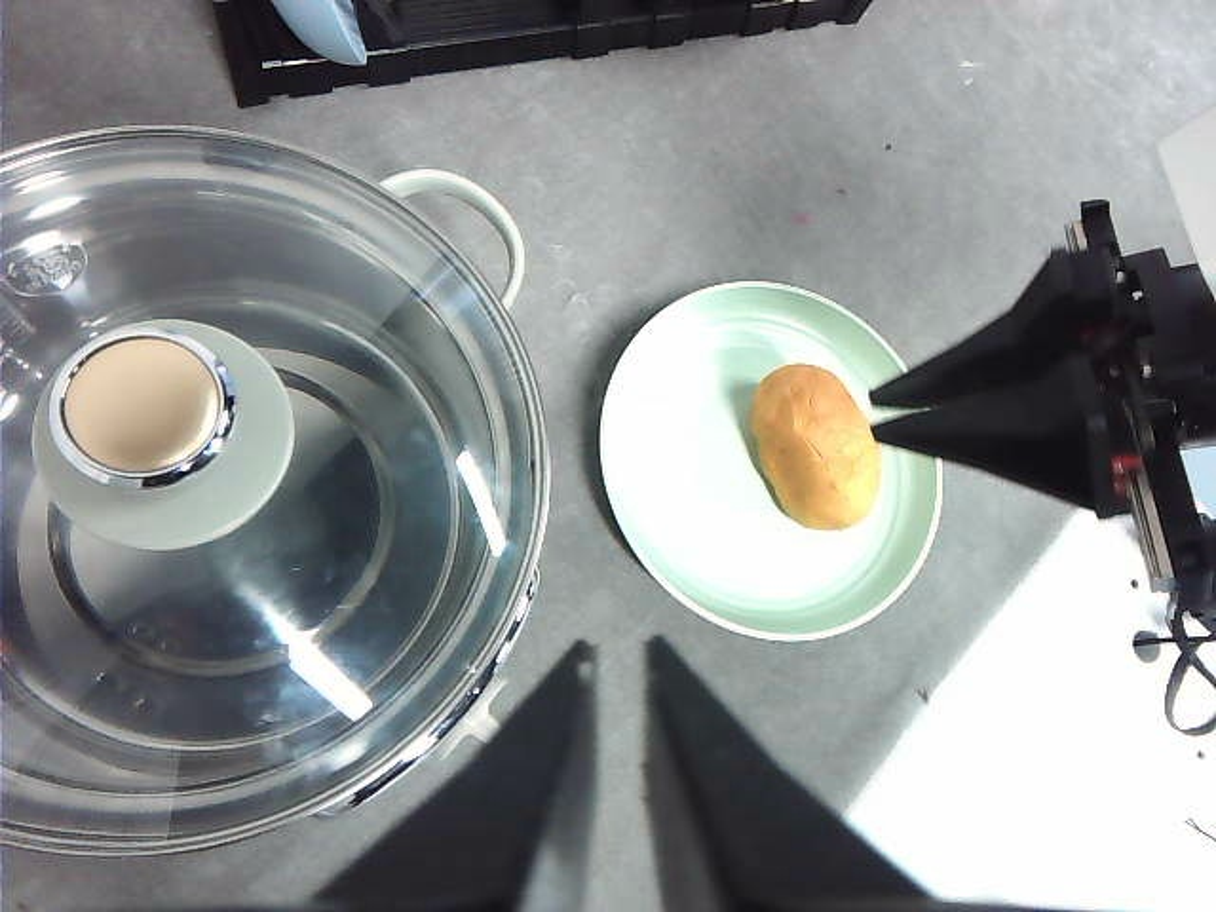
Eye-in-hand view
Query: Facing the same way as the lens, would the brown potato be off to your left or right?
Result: right
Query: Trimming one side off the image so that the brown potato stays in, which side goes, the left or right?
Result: left
